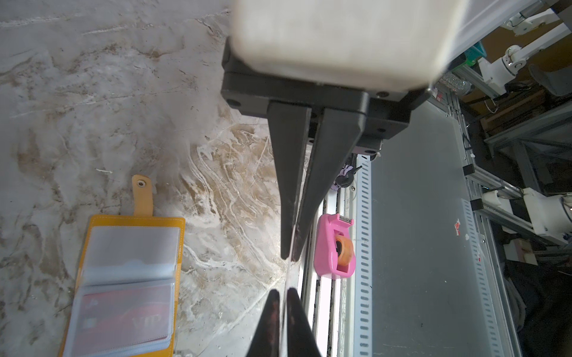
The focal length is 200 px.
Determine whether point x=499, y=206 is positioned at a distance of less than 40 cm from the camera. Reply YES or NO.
NO
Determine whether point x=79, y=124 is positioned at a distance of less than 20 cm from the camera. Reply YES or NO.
NO
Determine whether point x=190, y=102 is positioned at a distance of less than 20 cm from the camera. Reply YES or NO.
NO
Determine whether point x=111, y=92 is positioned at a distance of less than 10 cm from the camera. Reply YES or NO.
NO
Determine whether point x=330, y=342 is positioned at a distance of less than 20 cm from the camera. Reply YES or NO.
NO
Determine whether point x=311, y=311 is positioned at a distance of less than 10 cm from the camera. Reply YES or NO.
NO
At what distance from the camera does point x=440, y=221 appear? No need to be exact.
around 51 cm
